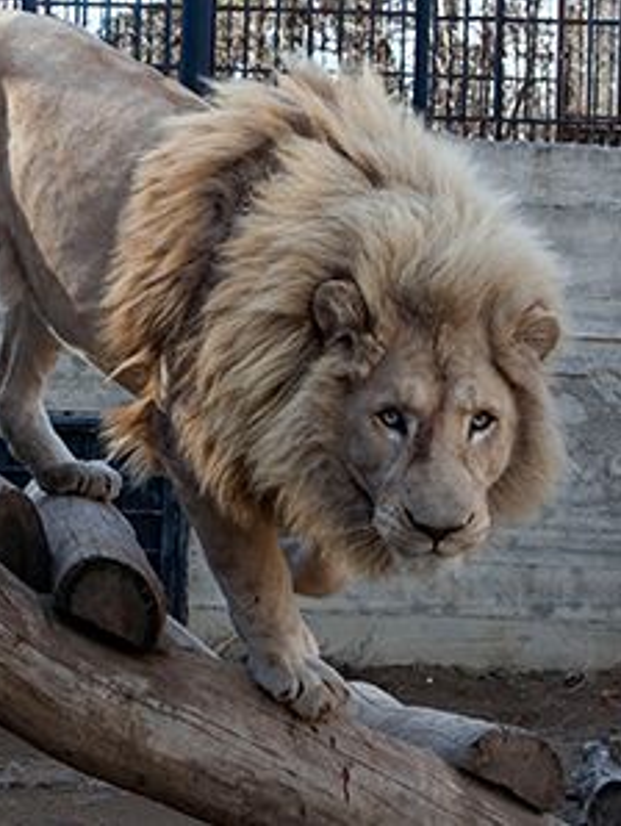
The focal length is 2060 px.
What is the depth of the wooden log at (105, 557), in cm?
382.8
